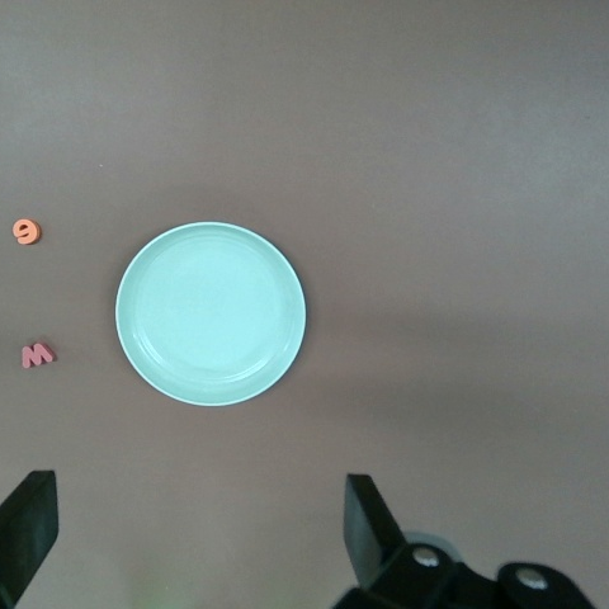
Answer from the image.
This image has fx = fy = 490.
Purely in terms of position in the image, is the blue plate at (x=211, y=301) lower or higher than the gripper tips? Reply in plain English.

The blue plate at (x=211, y=301) is higher in the image.

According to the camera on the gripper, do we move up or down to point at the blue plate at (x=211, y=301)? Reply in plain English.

Nudge it up.

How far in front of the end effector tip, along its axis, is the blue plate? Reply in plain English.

I'd say 37.1 cm.

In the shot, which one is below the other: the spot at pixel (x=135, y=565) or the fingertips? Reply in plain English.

In the shot, the spot at pixel (x=135, y=565) is below the fingertips.

